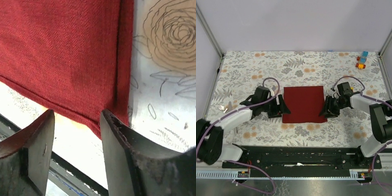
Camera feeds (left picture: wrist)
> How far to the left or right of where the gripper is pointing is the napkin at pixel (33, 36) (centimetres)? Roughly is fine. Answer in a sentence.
I'd say 3cm to the left.
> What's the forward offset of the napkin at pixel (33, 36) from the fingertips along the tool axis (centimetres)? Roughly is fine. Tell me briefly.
Looks like 5cm.
